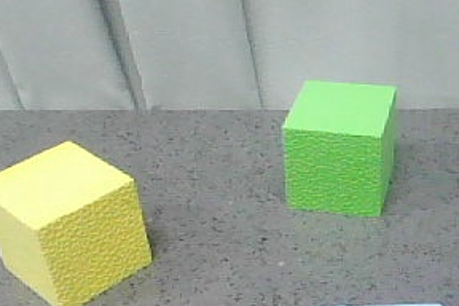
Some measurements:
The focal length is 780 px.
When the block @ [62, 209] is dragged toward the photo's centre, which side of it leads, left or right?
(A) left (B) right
B
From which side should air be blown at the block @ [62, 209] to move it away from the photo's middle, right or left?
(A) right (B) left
A
